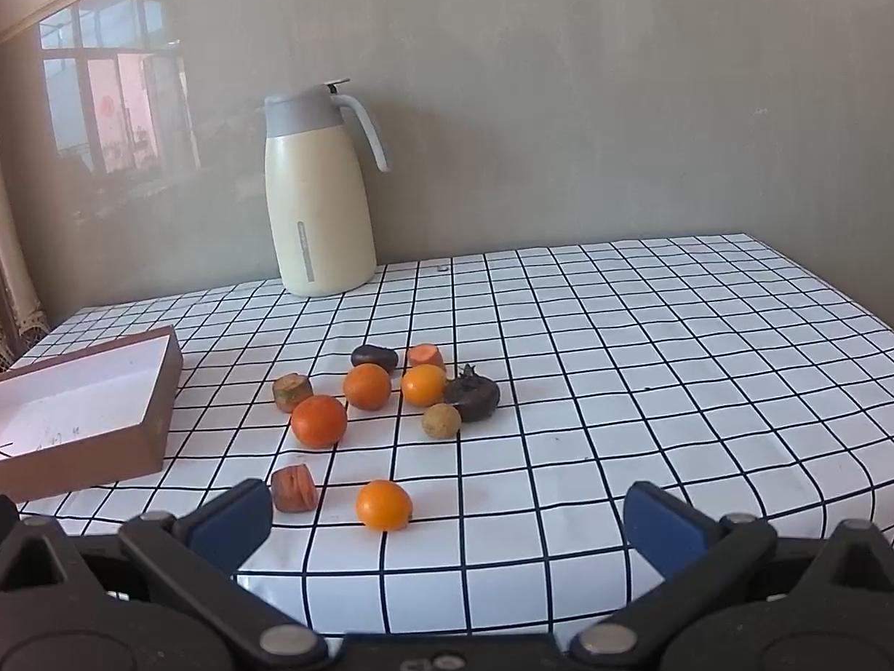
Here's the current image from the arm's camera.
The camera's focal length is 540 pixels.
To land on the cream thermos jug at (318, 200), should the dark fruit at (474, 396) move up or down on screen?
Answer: Up
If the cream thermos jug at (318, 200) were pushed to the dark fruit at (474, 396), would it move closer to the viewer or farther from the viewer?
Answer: Closer
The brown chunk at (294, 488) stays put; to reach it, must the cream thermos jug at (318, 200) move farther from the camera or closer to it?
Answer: Closer
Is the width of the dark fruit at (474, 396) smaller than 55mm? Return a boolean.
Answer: True
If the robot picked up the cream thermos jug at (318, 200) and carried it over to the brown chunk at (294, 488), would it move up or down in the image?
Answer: Down
